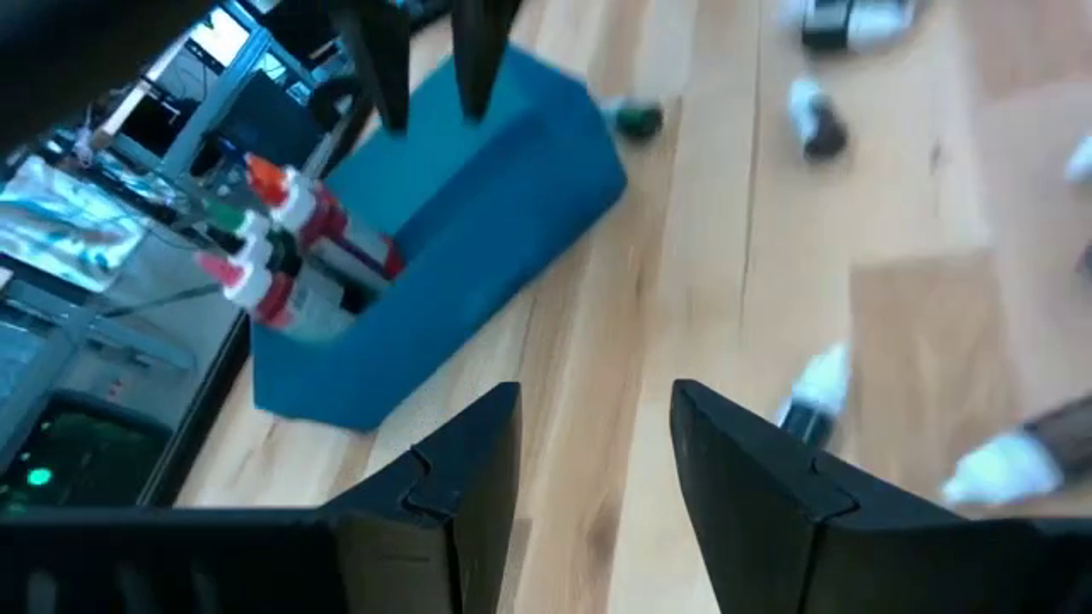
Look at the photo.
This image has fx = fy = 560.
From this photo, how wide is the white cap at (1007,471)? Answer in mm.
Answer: 17 millimetres
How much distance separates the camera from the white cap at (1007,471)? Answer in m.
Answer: 0.152 metres
